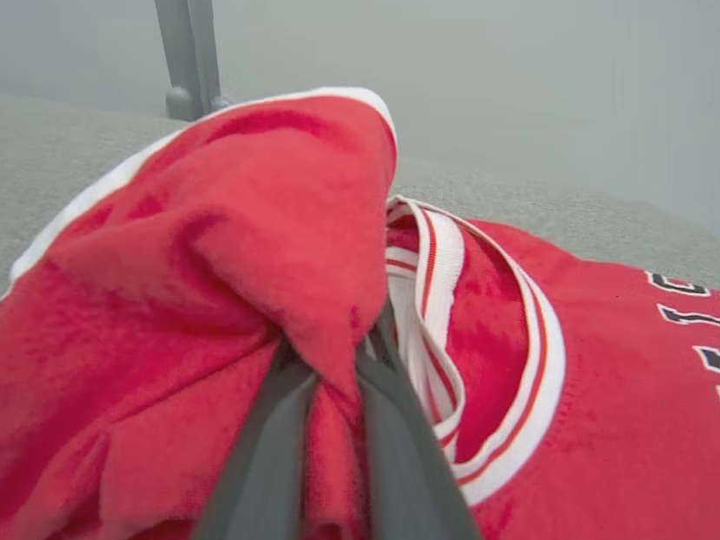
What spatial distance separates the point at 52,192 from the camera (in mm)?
229

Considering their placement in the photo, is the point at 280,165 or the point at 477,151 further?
the point at 477,151

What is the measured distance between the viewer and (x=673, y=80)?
50.7 centimetres

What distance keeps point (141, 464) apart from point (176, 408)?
0.039 ft

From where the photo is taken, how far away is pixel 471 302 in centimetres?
18.6

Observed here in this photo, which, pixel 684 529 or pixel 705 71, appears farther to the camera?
pixel 705 71

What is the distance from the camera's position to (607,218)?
12.69 inches

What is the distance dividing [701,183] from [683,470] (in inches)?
22.98

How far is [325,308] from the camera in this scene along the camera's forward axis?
0.081 meters

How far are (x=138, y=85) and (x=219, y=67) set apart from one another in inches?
5.34

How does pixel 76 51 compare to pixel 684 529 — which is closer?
pixel 684 529

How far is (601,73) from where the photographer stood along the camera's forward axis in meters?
0.510

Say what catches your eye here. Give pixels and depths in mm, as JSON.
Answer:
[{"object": "red jersey", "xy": [631, 414], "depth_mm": 166}]

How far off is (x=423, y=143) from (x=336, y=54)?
0.164 m

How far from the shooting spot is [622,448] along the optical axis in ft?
0.524

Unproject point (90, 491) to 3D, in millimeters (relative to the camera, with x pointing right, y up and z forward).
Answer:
(-55, -46, 81)

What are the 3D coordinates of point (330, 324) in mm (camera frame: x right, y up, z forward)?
(-6, -10, 80)

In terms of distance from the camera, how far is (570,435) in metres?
0.159
